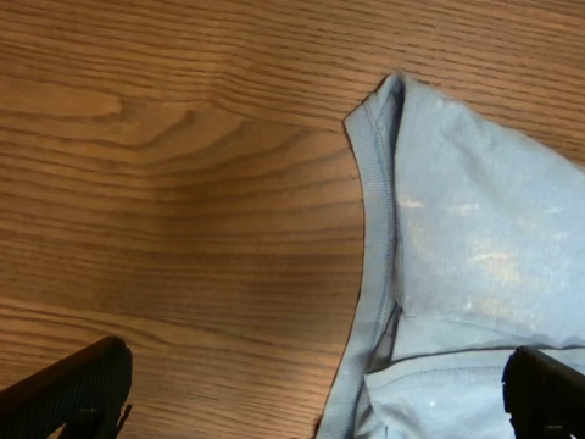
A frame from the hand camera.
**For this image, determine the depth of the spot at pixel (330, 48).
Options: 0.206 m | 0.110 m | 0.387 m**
0.206 m

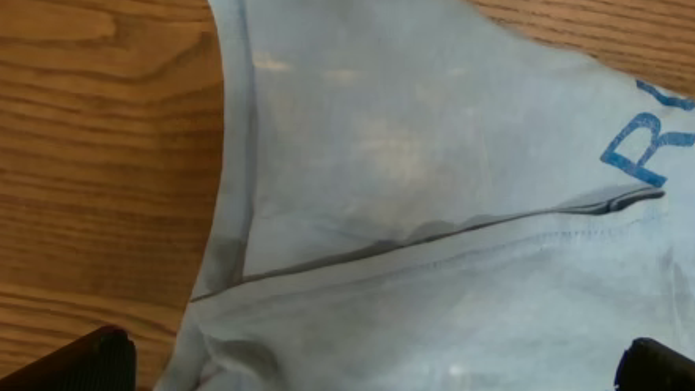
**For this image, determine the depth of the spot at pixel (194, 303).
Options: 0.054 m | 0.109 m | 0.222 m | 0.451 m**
0.222 m

